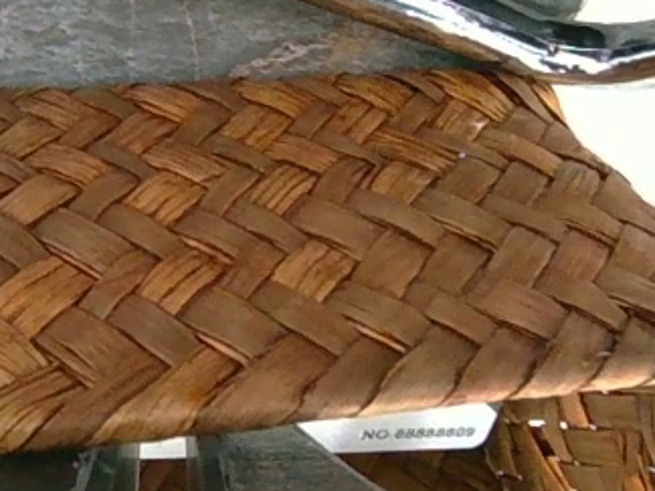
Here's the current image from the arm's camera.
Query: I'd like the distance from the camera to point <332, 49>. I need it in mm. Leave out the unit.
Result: 157
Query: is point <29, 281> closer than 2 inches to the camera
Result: no
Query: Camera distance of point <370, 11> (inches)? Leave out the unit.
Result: 5.7
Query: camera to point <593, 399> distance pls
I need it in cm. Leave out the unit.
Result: 16.3
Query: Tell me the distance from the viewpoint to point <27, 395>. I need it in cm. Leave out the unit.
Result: 8.9
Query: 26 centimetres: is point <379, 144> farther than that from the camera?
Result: no
